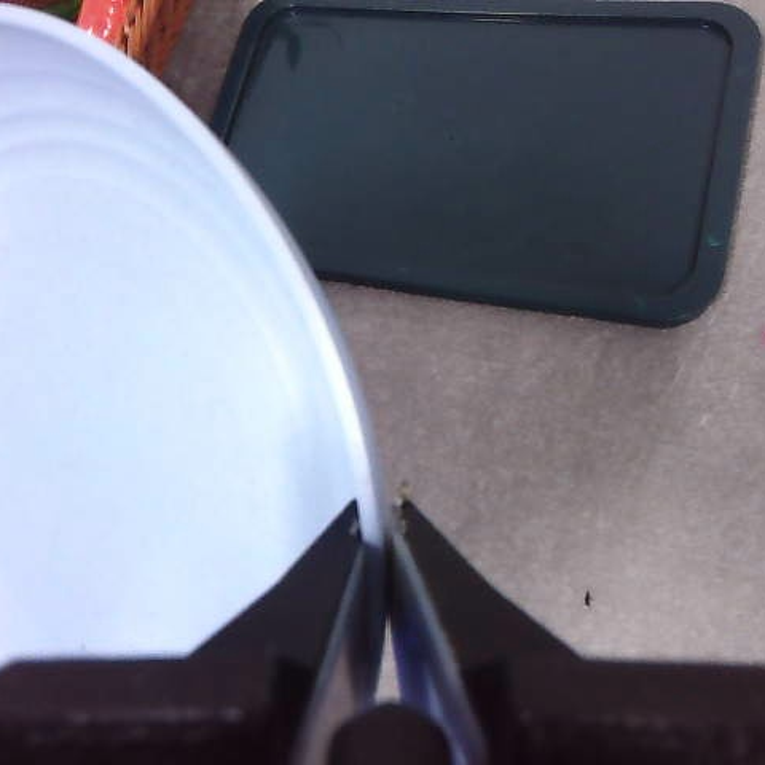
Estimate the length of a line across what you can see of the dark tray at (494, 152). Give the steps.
Real span ≈ 27.6 cm
Opposite edges: (217, 100), (741, 173)
Span in the image = sqrt((741 - 217)^2 + (173 - 100)^2) = 529 px
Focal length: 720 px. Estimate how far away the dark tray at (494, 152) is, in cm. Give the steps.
Distance = focal length * real span / span in the image = 720 * 27.6 / 529 = 37.6 cm
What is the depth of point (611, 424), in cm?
31.3
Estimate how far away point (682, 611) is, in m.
0.286
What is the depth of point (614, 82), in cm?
35.5
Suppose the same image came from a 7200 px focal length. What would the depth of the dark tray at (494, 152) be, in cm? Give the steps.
Distance = focal length * real span / span in the image = 7200 * 27.6 / 529 = 375.7 cm
